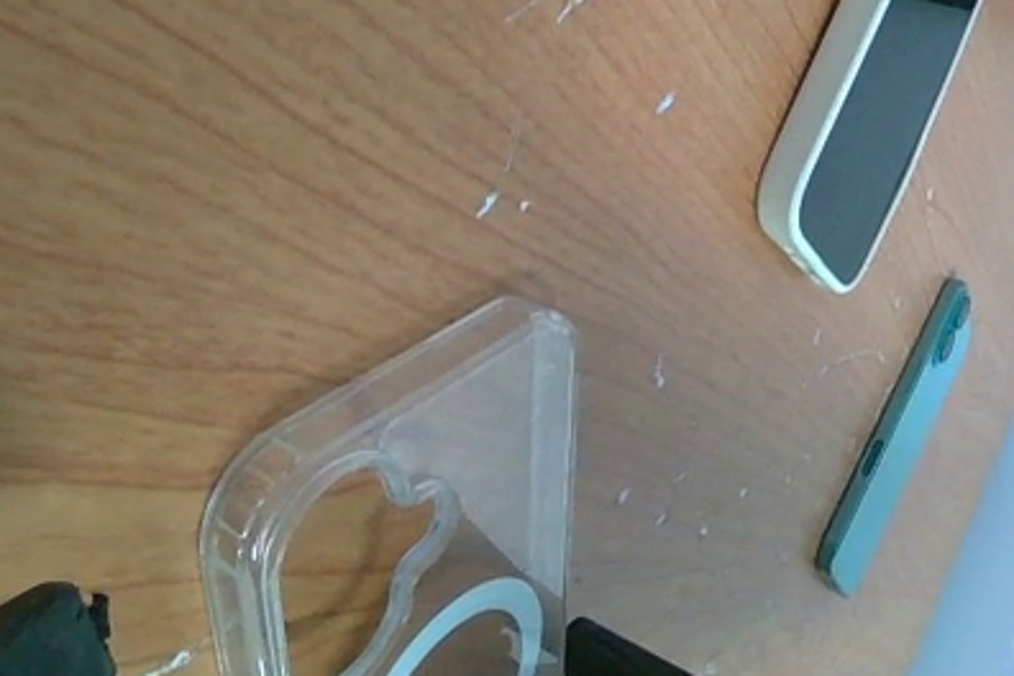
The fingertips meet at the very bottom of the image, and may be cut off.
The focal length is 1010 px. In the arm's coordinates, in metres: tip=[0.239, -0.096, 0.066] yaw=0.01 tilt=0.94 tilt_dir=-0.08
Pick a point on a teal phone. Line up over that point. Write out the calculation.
Teal phone: pixel (907, 416)
Where the gripper would land: (176, 420)
Offset right in the picture ~ 0.322 m
Offset up in the picture ~ -0.188 m
Picture right, in the arm's axes = (cos(yaw), sin(yaw)) = (cos(0.01), sin(0.01)) = (1.000, 0.010)
Picture up, in the arm's axes = (-sin(yaw), cos(yaw)) = (-0.010, 1.000)
Move = offset right * picture right + offset up * picture up = 0.322 * (1.000, 0.010) + (-0.188) * (-0.010, 1.000) = (0.324, -0.185) m
Target = tip + move = (0.239, -0.096) + (0.324, -0.185) = (0.563, -0.281) m
Distance to move = sqrt(0.324**2 + (-0.185)**2) = 0.373 m
Lined up before the move (within 0.02 m)? 0.373 >= 0.02, so no
